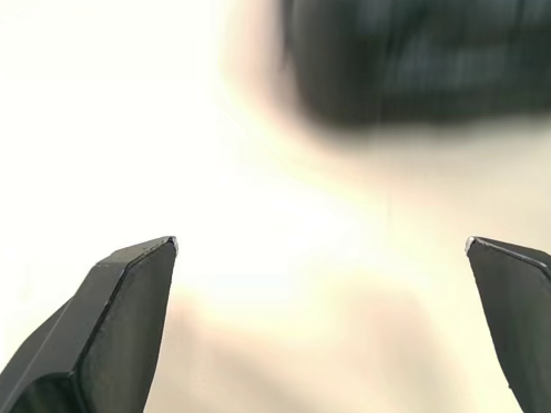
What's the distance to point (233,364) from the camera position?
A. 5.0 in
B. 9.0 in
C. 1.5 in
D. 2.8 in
A
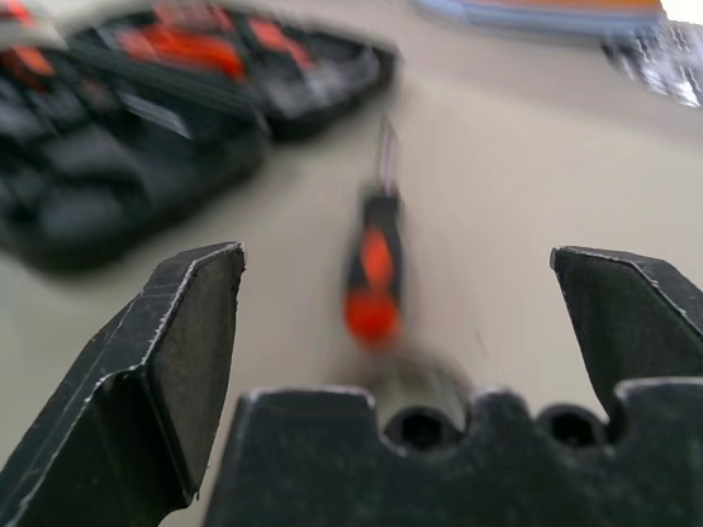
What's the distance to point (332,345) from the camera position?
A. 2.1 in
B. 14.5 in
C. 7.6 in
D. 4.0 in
C
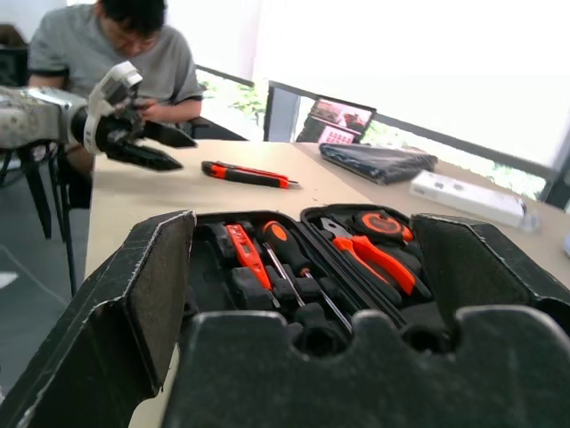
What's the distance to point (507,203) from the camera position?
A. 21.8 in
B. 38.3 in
A
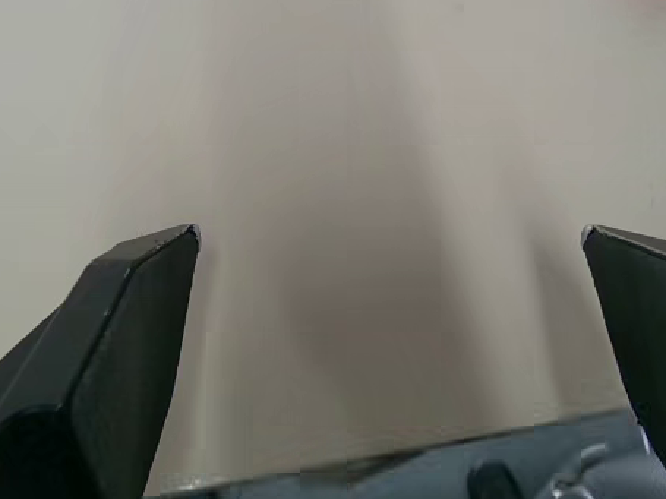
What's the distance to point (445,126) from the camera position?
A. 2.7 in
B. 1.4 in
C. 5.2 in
C
